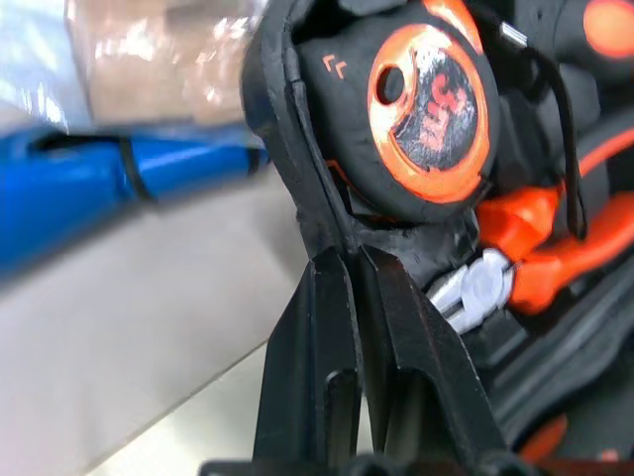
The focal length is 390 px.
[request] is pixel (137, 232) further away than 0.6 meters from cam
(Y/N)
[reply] N
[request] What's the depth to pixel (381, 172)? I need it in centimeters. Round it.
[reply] Depth: 10 centimeters.
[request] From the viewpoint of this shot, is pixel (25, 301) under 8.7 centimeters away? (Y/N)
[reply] N
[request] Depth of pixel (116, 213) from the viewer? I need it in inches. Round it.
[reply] I'd say 10 inches.
